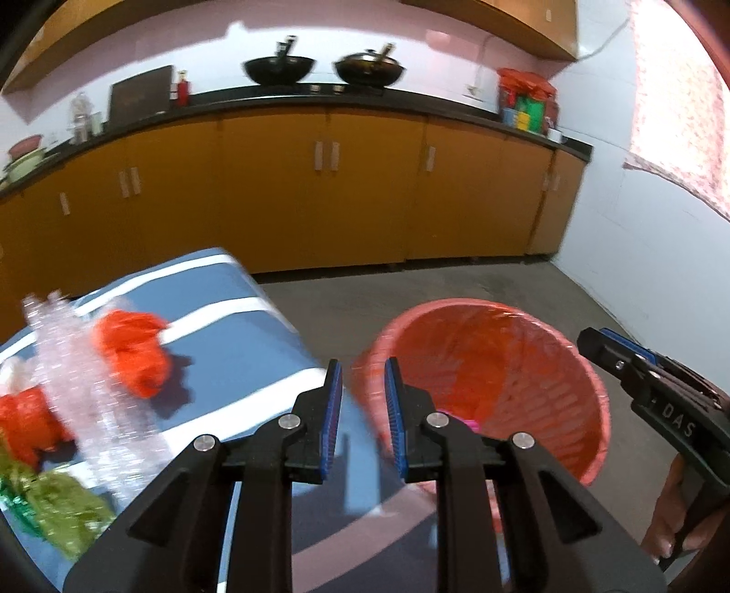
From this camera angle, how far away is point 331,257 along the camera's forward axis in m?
1.18

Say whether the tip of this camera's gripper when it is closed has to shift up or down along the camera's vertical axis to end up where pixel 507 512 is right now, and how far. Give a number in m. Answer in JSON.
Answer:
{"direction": "down", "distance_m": 0.021}

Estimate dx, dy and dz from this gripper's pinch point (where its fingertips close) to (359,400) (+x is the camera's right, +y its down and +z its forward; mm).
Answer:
(-4, 58, 107)

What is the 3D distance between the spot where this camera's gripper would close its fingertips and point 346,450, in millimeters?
97

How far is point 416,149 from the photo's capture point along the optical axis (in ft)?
3.18

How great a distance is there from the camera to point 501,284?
1315 millimetres

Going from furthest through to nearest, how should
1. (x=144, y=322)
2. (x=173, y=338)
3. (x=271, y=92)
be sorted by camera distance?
(x=271, y=92) → (x=173, y=338) → (x=144, y=322)

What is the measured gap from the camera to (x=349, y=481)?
0.540 ft

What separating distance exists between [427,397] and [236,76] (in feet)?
5.25

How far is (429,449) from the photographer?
0.07 meters

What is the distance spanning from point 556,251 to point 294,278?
161.1 cm

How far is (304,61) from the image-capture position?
796 millimetres

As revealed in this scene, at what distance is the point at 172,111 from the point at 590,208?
82.29 inches

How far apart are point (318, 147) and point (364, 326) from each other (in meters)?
0.67

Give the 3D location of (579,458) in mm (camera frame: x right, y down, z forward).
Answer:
(225, 170, 192)

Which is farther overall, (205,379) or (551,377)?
(551,377)

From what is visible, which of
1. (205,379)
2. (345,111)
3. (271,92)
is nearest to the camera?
(205,379)

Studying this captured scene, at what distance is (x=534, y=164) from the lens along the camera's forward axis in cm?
110.8

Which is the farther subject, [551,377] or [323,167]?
[323,167]

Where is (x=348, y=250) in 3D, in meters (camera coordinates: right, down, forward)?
(-0.066, -0.194, 1.178)

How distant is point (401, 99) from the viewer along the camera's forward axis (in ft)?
4.19

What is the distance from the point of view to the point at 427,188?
1085 mm

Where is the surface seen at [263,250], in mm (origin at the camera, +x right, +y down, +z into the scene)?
(-405, -182, 1065)

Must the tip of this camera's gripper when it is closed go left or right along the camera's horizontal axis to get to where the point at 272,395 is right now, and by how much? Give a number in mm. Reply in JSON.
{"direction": "left", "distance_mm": 77}

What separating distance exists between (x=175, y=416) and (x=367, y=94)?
1.30 m

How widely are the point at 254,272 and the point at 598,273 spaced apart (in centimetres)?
186.0

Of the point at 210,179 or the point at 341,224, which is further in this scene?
the point at 341,224
